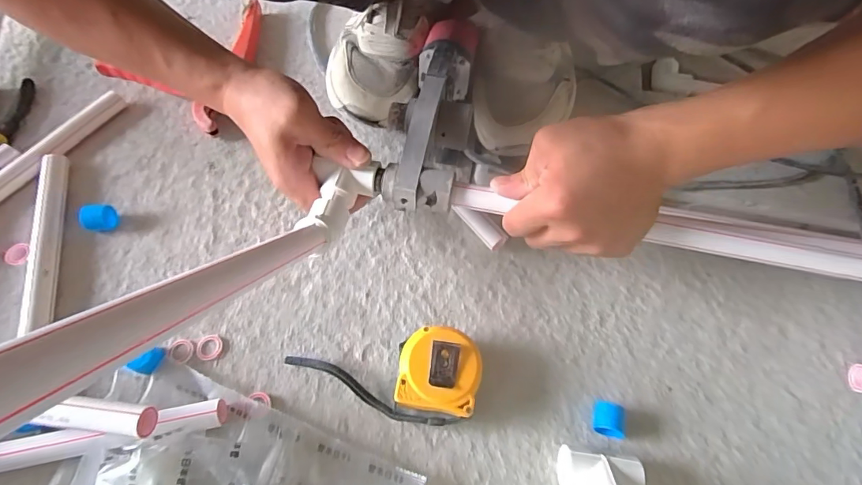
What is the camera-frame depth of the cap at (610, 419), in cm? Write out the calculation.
Edge pixels: (608, 401), (608, 437)
Physical size across the line of sight ≈ 2.8 cm
Apparent size = 437 - 401 = 36 px
Focal length ≈ 450 px
Distance = focal length * physical size / apparent size = 450 * 2.8 / 36 = 35.0 cm
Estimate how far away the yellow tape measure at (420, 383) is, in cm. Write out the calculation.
Edge pixels: (286, 364), (453, 328)
Physical size across the line of sight ≈ 13.4 cm
Apparent size = sqrt((453 - 286)^2 + (364 - 328)^2) = 171 px
Distance = focal length * physical size / apparent size = 450 * 13.4 / 171 = 35.3 cm
